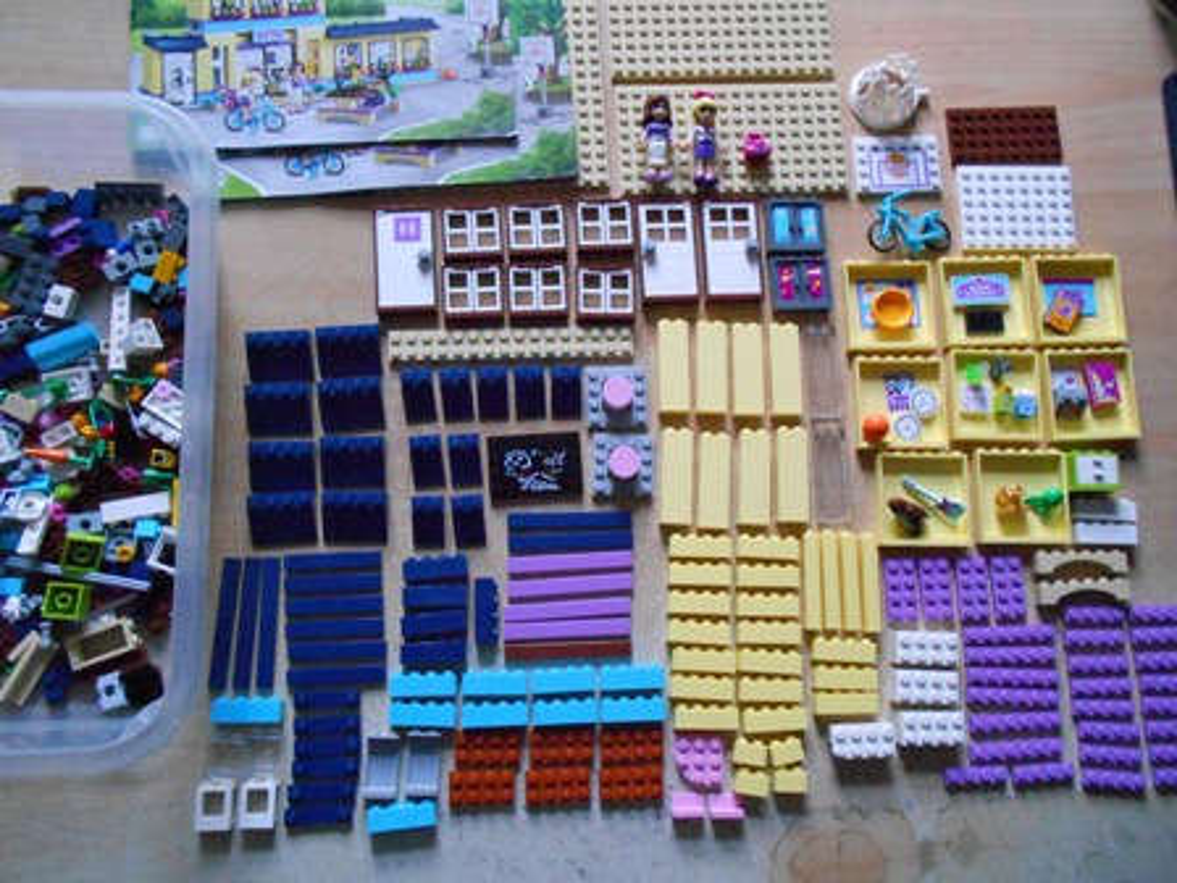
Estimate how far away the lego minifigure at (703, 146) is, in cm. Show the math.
Opposite edges: (701, 91), (707, 190)
True size ≈ 5.4 cm
Apparent size = √((707 - 701)² + (190 - 91)²) = 99 px
Focal length ≈ 880 px
Depth = focal length · true size / apparent size = 880 · 5.4 / 99 = 48.0 cm
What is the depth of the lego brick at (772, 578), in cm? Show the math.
Opposite edges: (735, 575), (800, 577)
True size ≈ 3.4 cm
Apparent size = √((800 - 735)² + (577 - 575)²) = 65 px
Depth = focal length · true size / apparent size = 880 · 3.4 / 65 = 46.0 cm
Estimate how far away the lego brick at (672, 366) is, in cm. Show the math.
Opposite edges: (672, 319), (675, 415)
True size ≈ 5.1 cm
Apparent size = √((675 - 672)² + (415 - 319)²) = 96 px
Depth = focal length · true size / apparent size = 880 · 5.1 / 96 = 46.8 cm
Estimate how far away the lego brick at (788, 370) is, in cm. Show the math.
Opposite edges: (784, 323), (788, 417)
True size ≈ 5.1 cm
Apparent size = √((788 - 784)² + (417 - 323)²) = 94 px
Depth = focal length · true size / apparent size = 880 · 5.1 / 94 = 47.7 cm
